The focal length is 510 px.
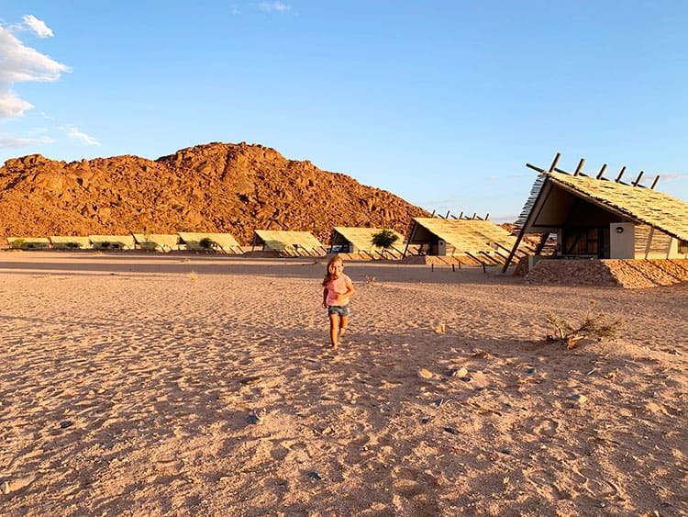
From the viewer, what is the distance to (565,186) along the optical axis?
17.0 metres

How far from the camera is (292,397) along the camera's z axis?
4.62 m

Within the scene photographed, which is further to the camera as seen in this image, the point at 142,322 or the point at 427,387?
the point at 142,322

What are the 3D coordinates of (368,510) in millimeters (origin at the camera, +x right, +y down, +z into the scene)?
(127, 1316, 2668)

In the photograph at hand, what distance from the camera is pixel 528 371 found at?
5.43 metres

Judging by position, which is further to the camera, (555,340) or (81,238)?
(81,238)

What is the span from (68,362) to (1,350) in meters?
1.43

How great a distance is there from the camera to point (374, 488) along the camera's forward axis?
2.90 meters

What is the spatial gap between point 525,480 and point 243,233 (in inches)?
3103

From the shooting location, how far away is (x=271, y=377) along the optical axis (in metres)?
5.27

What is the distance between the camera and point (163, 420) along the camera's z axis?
4.03 meters

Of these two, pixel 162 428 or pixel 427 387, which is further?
pixel 427 387

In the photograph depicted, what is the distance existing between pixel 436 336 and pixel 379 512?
501 cm

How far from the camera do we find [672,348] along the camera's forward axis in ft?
21.2

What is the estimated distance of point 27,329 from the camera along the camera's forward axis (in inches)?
331

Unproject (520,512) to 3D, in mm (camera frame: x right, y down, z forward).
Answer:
(916, 1319, 2645)

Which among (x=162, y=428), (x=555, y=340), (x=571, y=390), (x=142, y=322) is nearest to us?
(x=162, y=428)

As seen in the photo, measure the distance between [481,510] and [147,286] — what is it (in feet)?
51.9

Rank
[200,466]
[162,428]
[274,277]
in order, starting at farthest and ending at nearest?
[274,277] → [162,428] → [200,466]

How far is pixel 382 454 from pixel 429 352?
124 inches

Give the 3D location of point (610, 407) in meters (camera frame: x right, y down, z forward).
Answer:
(2.22, 1.24, 4.25)

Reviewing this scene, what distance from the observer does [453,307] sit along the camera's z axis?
36.3ft

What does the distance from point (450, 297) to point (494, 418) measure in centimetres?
897
